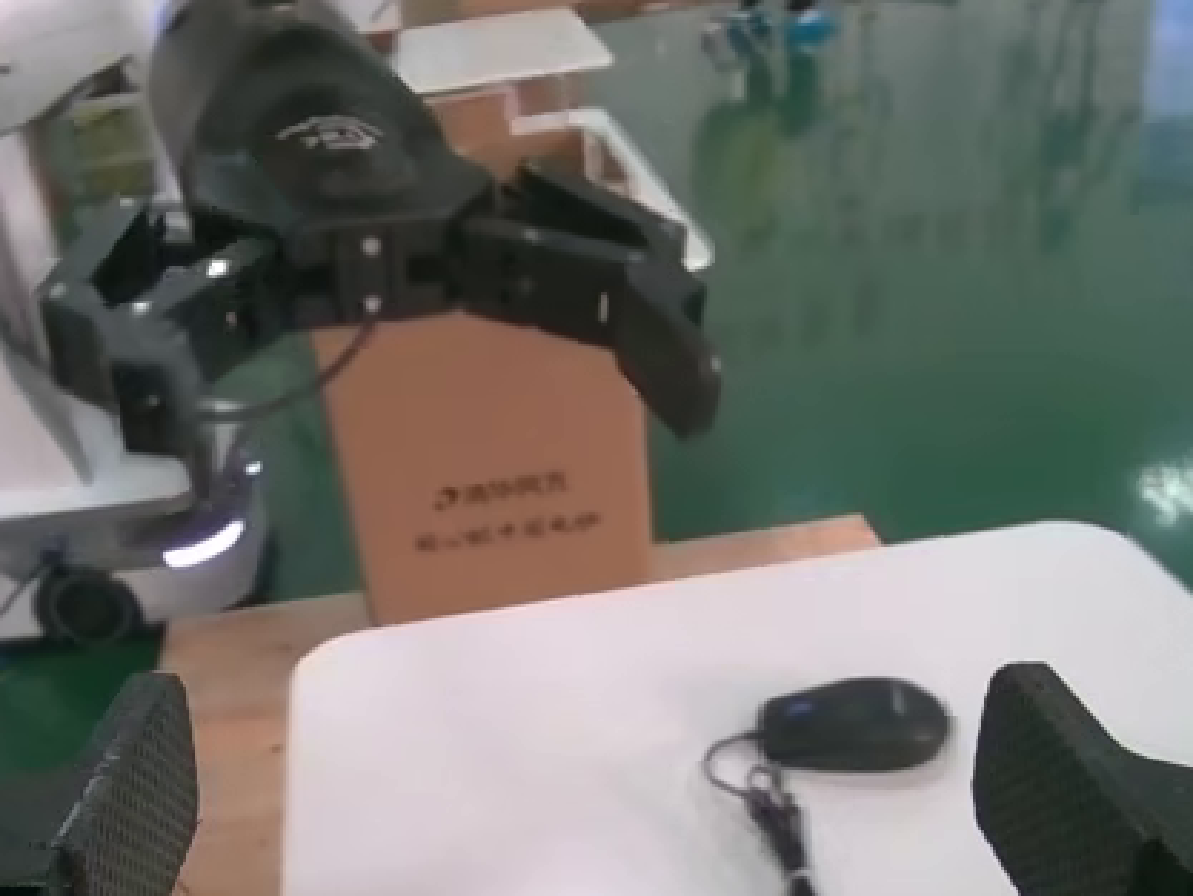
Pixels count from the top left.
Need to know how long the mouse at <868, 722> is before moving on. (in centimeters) 10.1 centimeters
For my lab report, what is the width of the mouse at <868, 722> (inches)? 2.0 inches
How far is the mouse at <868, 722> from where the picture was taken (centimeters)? 66.2 centimeters
